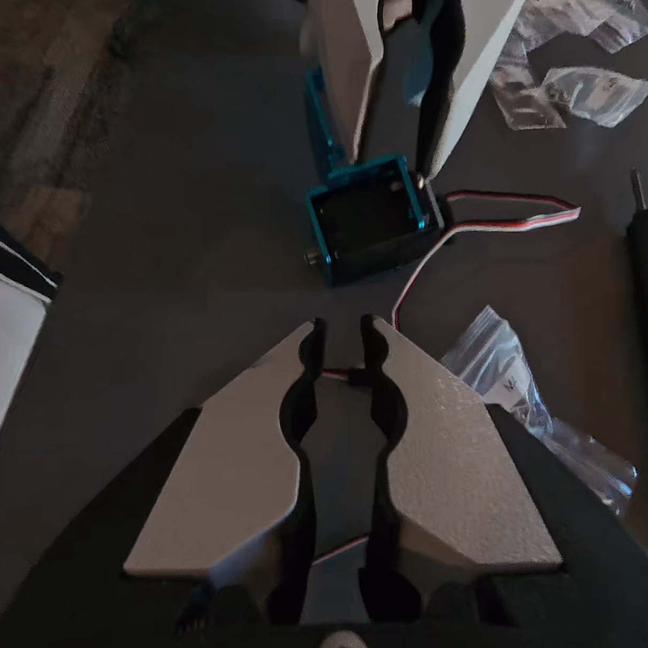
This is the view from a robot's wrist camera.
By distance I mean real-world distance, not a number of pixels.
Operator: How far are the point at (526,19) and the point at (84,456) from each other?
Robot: Approx. 34.9 cm.
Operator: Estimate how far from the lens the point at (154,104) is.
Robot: Approx. 21.2 cm.
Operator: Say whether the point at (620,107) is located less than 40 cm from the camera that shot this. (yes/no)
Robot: Yes.
